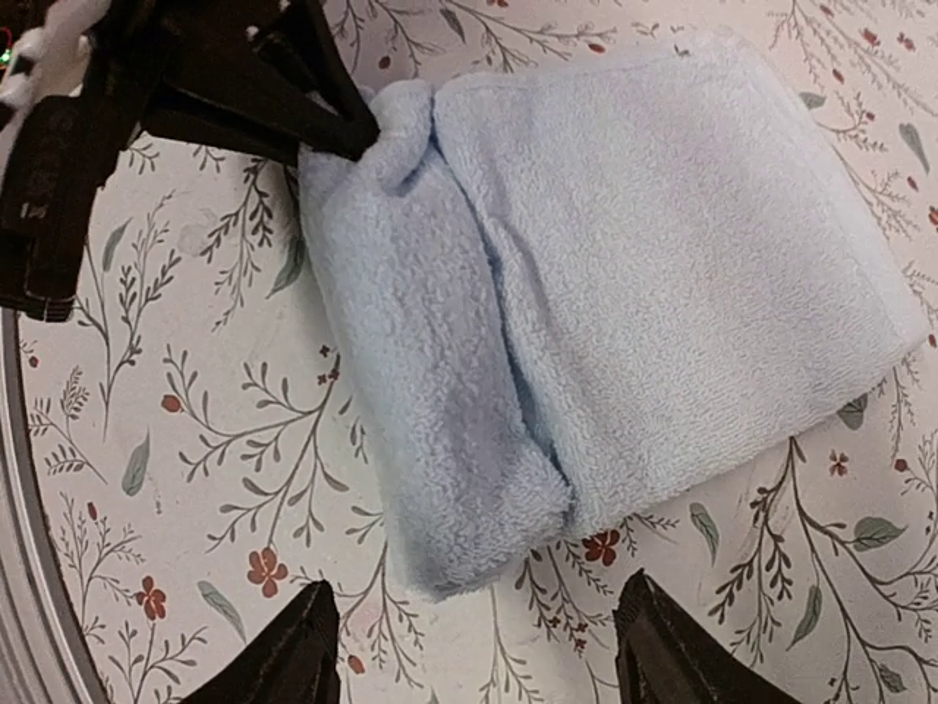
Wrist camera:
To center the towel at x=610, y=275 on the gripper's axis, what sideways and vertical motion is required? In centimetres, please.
right 5 cm, up 4 cm
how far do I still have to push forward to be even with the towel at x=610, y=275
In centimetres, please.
10 cm
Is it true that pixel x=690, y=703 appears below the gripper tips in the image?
yes
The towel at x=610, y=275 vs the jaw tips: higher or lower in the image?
higher
